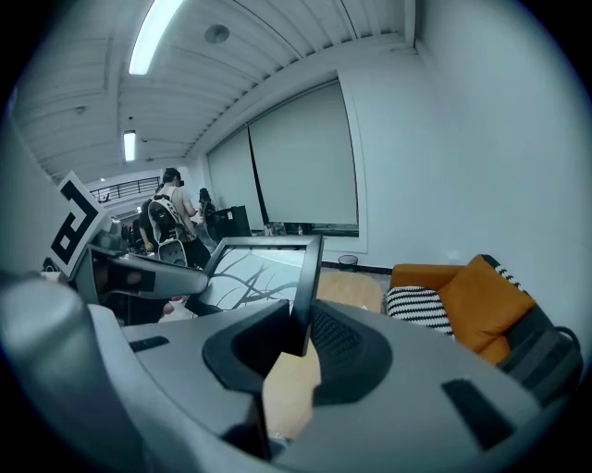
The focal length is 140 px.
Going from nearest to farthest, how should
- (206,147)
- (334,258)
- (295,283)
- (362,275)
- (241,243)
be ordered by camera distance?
(295,283)
(241,243)
(362,275)
(334,258)
(206,147)

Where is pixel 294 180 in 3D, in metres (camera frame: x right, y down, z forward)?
(-0.063, -0.795, 2.018)

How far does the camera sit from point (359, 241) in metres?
1.73

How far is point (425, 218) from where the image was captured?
1.08 m

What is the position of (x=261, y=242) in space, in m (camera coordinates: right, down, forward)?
(-0.039, 0.010, 0.140)

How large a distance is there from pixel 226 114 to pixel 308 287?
132.60 inches

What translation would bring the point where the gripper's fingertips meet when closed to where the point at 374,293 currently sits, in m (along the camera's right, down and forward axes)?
(0.462, 0.312, 0.634)

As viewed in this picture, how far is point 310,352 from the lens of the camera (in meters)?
0.47

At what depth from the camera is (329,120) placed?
4.765 ft

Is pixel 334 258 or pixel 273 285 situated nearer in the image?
pixel 273 285

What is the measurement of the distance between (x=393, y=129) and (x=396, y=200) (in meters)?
0.72

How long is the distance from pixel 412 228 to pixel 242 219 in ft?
7.25

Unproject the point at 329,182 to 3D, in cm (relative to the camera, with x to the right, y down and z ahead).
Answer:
(40.2, -66.0, 172.1)

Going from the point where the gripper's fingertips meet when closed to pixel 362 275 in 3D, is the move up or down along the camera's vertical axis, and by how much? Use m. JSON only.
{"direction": "down", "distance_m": 0.257}

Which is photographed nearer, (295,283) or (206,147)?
(295,283)

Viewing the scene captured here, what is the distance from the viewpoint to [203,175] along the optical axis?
316.0 centimetres

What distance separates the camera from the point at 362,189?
4.621ft

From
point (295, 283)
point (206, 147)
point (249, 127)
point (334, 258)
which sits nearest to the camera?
point (295, 283)

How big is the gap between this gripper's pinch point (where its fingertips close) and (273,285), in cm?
2.4

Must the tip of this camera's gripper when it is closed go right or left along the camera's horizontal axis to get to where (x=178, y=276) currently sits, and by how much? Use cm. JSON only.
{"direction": "left", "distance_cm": 11.5}

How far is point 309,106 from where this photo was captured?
4.965 ft

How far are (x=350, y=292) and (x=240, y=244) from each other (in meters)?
0.83

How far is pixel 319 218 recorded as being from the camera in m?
1.97

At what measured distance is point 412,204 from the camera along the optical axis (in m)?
1.14

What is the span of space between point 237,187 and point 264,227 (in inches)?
46.85

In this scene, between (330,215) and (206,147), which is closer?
(330,215)

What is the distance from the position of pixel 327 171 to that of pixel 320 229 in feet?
3.14
